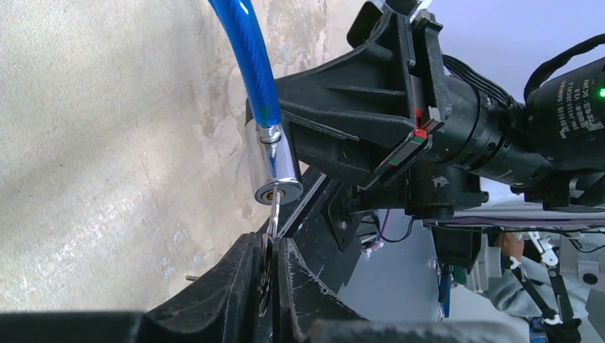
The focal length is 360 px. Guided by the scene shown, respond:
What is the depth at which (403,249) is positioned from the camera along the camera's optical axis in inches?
26.26

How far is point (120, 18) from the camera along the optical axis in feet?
0.730

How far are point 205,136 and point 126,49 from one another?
0.081 meters

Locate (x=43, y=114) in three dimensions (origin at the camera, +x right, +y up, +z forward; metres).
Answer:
(-0.135, 0.030, 0.181)

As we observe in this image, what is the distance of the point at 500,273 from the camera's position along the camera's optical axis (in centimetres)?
130.9

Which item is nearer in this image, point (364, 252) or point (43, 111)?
point (43, 111)

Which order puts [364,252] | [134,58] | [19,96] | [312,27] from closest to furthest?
[19,96] → [134,58] → [312,27] → [364,252]

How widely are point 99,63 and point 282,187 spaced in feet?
0.454

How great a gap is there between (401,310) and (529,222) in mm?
285

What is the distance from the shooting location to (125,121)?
0.722ft

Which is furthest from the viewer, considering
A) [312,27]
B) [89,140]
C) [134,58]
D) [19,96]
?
[312,27]

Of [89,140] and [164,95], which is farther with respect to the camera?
[164,95]

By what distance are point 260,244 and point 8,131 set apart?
13.9 cm

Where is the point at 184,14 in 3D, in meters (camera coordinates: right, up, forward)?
(-0.088, 0.117, 0.268)

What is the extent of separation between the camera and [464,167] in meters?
0.255

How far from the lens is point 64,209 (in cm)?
18.6

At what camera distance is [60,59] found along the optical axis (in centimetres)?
19.0

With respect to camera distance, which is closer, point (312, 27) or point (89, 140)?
point (89, 140)

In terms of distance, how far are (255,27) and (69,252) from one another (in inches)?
6.12

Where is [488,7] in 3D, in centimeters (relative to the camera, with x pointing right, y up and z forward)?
(29.0, 25.7, 58.1)

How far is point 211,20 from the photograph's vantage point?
0.957 ft

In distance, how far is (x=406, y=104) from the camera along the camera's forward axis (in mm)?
196

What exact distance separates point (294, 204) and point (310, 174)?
47 millimetres
